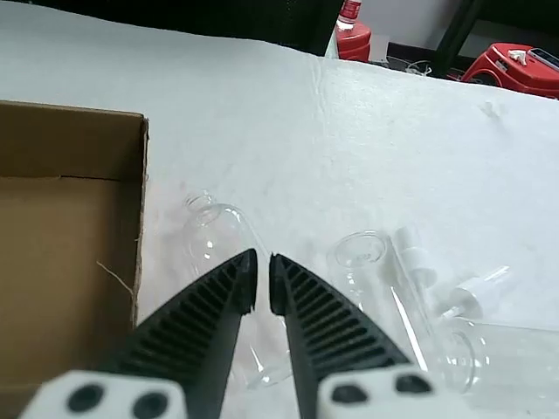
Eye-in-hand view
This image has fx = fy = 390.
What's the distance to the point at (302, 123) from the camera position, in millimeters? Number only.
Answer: 344
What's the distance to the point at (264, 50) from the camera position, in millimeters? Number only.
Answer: 417
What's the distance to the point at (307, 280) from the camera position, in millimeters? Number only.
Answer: 119
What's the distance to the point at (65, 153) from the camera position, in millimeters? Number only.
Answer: 230
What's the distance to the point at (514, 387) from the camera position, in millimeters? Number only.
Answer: 215
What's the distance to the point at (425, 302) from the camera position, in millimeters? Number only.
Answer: 242
